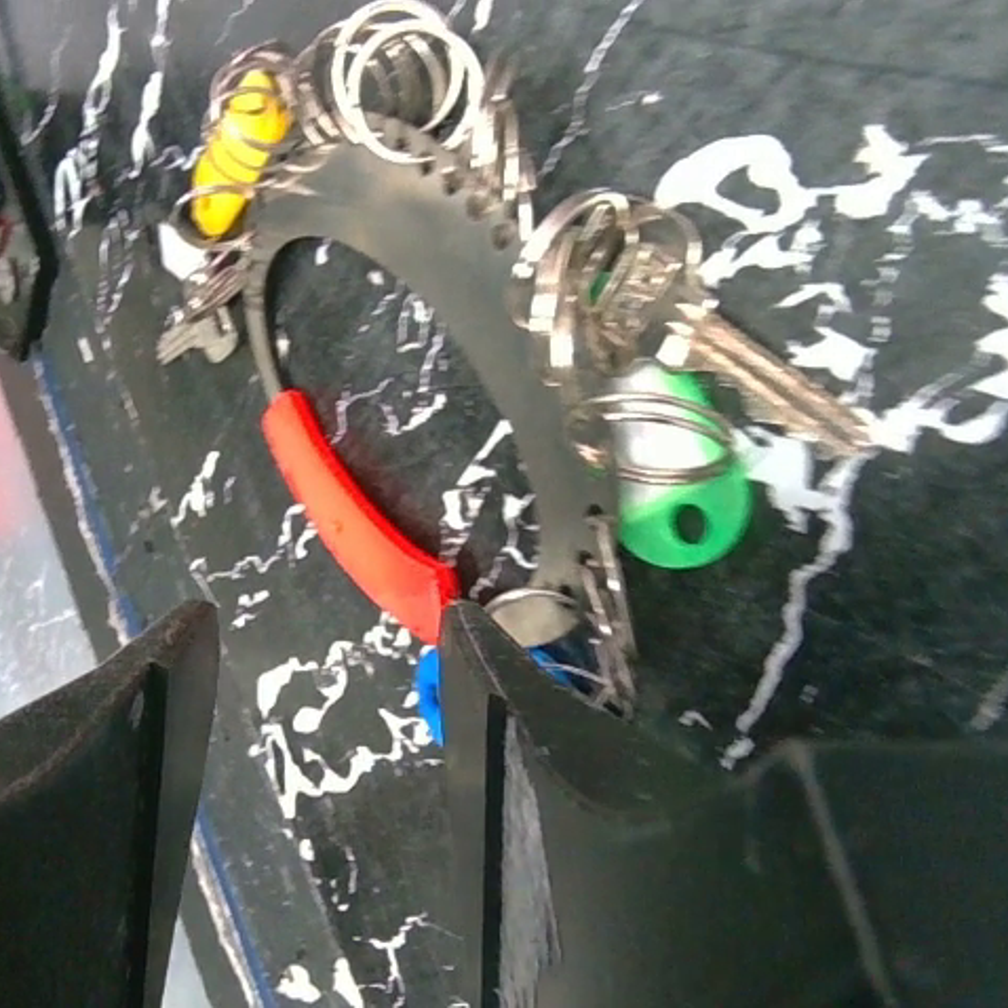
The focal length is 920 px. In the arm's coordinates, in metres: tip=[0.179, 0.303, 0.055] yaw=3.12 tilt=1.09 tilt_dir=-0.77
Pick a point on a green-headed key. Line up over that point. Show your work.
Green-headed key: at (688, 513)
Spot straight below the gripper: (509, 574)
Error right in the image ≈ 0.040 m
Error up in the image ≈ 0.020 m
Image right, in the arm's axes = (cos(yaw), sin(yaw)) = (cos(3.12), sin(3.12)) = (-1.000, 0.022)
Image up, in the arm's axes = (-sin(yaw), cos(yaw)) = (-0.022, -1.000)
Move = error right × image right + error up × image up = 0.040 × (-1.000, 0.022) + 0.020 × (-0.022, -1.000) = (-0.040, -0.019) m
New position = tip + move = (0.179, 0.303) + (-0.040, -0.019) = (0.139, 0.284) m
Length of the move = √((-0.040)² + (-0.019)²) = 0.044 m
Lined up before the move (within 0.02 m)? 0.044 ≥ 0.02, so no
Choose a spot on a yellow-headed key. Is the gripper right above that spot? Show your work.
Yellow-headed key: at (235, 142)
Spot straight below the gripper: (509, 574)
Error right in the image ≈ -0.087 m
Error up in the image ≈ 0.088 m
Image right, in the arm's axes = (cos(yaw), sin(yaw)) = (cos(3.12), sin(3.12)) = (-1.000, 0.022)
Image up, in the arm's axes = (-sin(yaw), cos(yaw)) = (-0.022, -1.000)
Move = error right × image right + error up × image up = -0.087 × (-1.000, 0.022) + 0.088 × (-0.022, -1.000) = (0.085, -0.090) m
New position = tip + move = (0.179, 0.303) + (0.085, -0.090) = (0.264, 0.213) m
Length of the move = √(0.085² + (-0.090)²) = 0.124 m
Lined up (within 0.02 m)? 0.124 ≥ 0.02, so no
